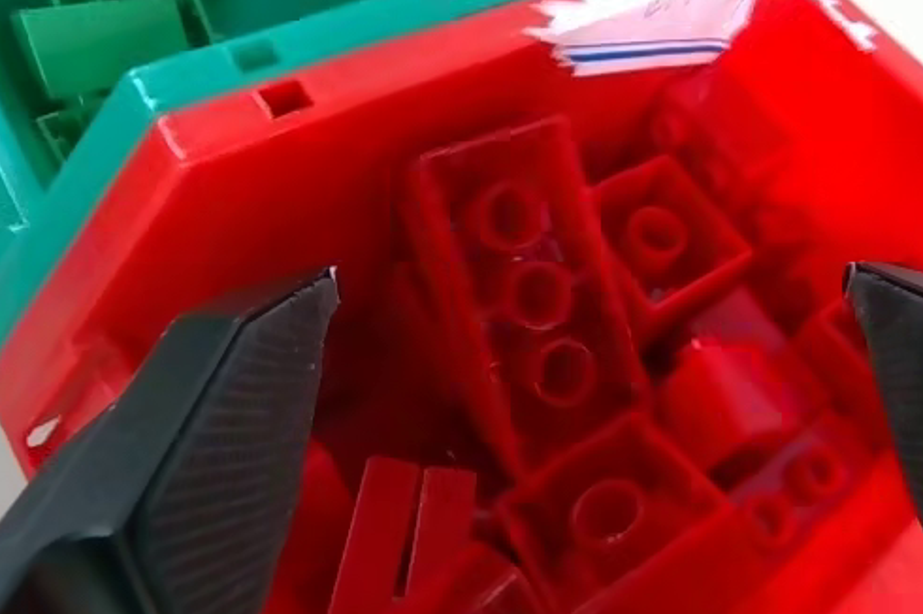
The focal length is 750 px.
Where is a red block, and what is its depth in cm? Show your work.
Location: (501, 221)
Endpoints: (476, 139), (569, 444)
Span in the image = √((569 − 476)² + (444 − 139)²) = 319 px
Real span ≈ 6.0 cm
Depth = focal length × real span ÷ span in the image = 750 × 6.0 ÷ 319 = 14.1 cm
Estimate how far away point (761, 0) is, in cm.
17.0
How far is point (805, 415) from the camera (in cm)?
15.5
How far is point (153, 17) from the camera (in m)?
0.168
